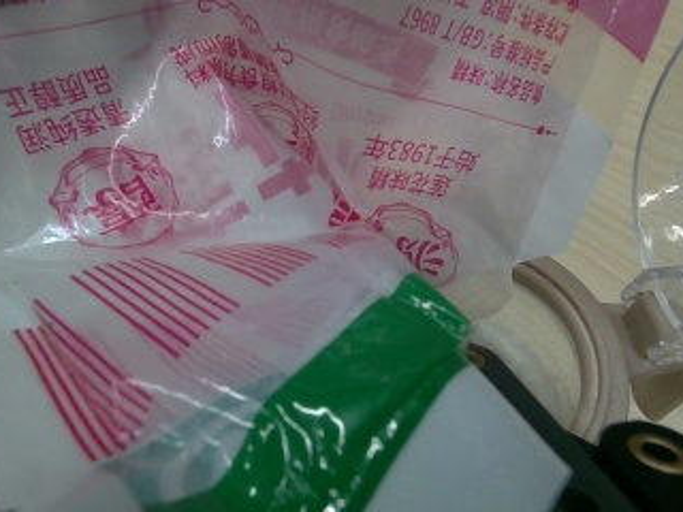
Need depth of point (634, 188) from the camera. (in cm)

Looks like 24.7 cm.

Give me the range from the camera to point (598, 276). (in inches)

It's 8.9 in away.

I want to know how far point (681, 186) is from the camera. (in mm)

Its depth is about 245 mm.

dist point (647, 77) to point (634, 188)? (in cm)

Looks like 9.3 cm.

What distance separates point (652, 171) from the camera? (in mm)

Roughly 253 mm from the viewpoint.

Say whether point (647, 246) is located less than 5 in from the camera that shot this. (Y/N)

N

